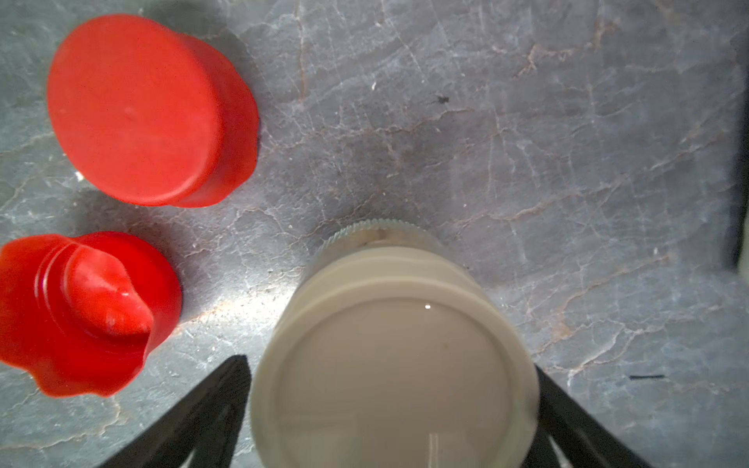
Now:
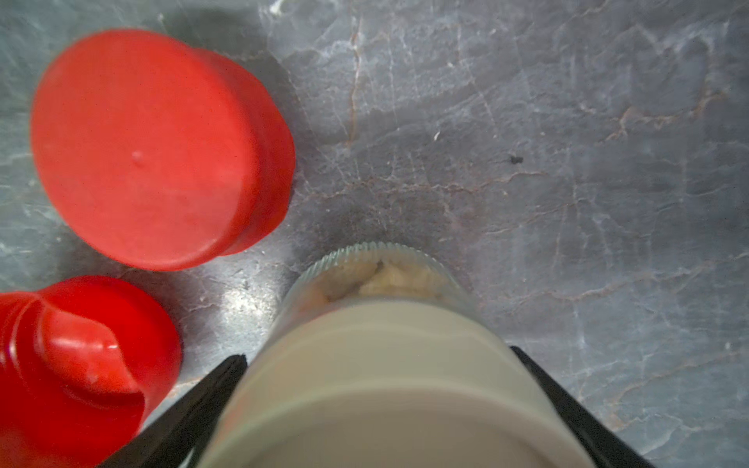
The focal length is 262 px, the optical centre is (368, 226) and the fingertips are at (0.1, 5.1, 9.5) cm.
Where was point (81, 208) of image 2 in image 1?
[89, 158]
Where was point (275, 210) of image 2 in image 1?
[245, 158]
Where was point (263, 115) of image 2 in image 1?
[224, 77]
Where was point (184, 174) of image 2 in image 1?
[164, 122]
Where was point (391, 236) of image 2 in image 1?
[346, 177]
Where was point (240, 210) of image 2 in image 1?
[211, 148]
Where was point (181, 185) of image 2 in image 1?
[162, 131]
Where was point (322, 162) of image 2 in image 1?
[281, 118]
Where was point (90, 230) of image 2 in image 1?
[98, 175]
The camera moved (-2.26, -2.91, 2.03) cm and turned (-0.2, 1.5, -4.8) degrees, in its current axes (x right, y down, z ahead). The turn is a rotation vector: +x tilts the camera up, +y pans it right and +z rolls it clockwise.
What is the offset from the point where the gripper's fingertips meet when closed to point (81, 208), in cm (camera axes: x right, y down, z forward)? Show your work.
In image 1: (89, 158)
Lens distortion: small
With the camera's turn undone = (89, 158) rotated by (0.2, -1.5, 4.8) degrees = (81, 131)
Disparity in y = 131 - 208 = -77 px
Pixels from centre = 131 - 226 = -95 px
Depth = (focal length * move down - pixels from centre * move ahead) / disparity = (262 * (-2.91) - (-95) * 2.03) / (-77) = (-762.42 - (-192.85)) / (-77) = -569.57 / (-77) = 7.4 cm
Right of the camera = (x - centre x) * depth / focal length = (81 - 368) * 7.4 / 262 = -8.1 cm
Down from the camera = (y - centre y) * depth / focal length = (208 - 226) * 7.4 / 262 = -0.5 cm
From the fingertips = (right, down, depth) - fingertips = (-8.1, -0.5, 7.4) - (0.1, 5.1, 9.5) = (-8.2, -5.6, -2.1) cm
Is that point where the fingertips would close? no
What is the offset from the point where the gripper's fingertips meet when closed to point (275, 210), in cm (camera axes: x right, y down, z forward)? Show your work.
In image 1: (245, 158)
Lens distortion: small
With the camera's turn undone = (245, 158) rotated by (0.2, -1.5, 4.8) degrees = (243, 146)
Disparity in y = 146 - 210 = -64 px
Pixels from centre = 146 - 226 = -80 px
Depth = (focal length * move down - pixels from centre * move ahead) / disparity = (262 * (-2.91) - (-80) * 2.03) / (-64) = (-762.42 - (-162.4)) / (-64) = -600.02 / (-64) = 9.4 cm
Right of the camera = (x - centre x) * depth / focal length = (275 - 368) * 9.4 / 262 = -3.3 cm
Down from the camera = (y - centre y) * depth / focal length = (210 - 226) * 9.4 / 262 = -0.6 cm
From the fingertips = (right, down, depth) - fingertips = (-3.3, -0.6, 9.4) - (0.1, 5.1, 9.5) = (-3.4, -5.7, -0.1) cm
Is that point where the fingertips would close? no
